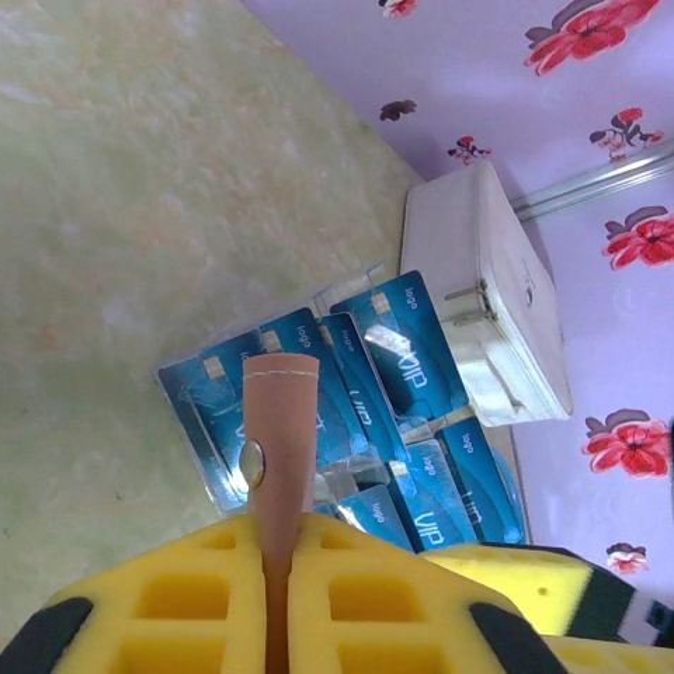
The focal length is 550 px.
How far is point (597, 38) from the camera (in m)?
0.558
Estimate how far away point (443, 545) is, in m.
0.322
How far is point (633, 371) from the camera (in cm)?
71.3
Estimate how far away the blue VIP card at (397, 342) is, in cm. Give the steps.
Real size ≈ 8.3 cm
Endpoints: (374, 289), (431, 418)
Size in the image = sqrt((431 - 374)^2 + (418 - 289)^2) = 141 px
Distance = focal length * real size / size in the image = 550 * 8.3 / 141 = 32.4 cm
